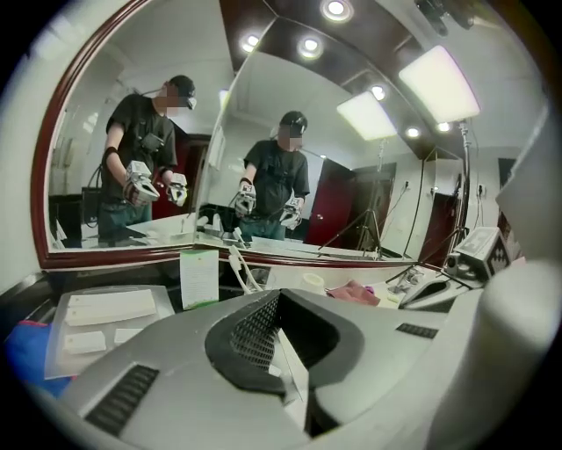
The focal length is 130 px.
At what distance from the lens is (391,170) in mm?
1351

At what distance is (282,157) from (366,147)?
1.53m

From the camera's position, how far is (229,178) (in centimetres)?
162.0

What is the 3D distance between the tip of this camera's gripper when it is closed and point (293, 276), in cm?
35.1

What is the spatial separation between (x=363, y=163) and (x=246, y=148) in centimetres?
193.5

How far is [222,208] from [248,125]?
119.6 cm

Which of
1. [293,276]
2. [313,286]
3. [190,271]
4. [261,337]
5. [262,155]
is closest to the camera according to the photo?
[261,337]

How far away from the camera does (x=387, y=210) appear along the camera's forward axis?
53.36 inches

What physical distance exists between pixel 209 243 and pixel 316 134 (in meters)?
2.02

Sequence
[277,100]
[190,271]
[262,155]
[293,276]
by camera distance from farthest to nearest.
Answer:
1. [277,100]
2. [262,155]
3. [293,276]
4. [190,271]

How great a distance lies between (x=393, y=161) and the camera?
51.66 inches

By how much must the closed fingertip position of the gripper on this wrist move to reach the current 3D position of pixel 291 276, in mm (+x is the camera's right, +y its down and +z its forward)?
(42, 130, 320)

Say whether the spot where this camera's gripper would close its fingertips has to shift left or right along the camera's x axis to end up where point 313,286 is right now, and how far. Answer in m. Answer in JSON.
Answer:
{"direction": "right", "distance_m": 0.093}

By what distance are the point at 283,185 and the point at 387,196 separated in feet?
4.62

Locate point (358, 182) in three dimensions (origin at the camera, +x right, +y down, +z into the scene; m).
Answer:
(1.372, -0.678, 1.973)

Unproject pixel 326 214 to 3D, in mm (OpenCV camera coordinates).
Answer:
(742, -130, 1928)

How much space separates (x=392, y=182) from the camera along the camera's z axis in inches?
51.92

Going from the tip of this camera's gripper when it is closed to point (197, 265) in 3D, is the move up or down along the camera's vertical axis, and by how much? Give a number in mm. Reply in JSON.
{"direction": "down", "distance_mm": 50}

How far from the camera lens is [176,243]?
0.30m

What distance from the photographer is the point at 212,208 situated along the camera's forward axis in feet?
5.33

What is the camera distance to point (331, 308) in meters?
0.07

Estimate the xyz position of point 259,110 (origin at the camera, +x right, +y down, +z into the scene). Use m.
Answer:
(-0.224, -1.433, 1.382)

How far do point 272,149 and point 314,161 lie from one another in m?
1.25

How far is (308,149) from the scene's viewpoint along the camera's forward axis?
1952 mm

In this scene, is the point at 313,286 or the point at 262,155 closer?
the point at 313,286

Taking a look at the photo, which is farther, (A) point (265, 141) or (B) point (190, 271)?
(A) point (265, 141)

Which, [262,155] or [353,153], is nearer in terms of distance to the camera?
[262,155]
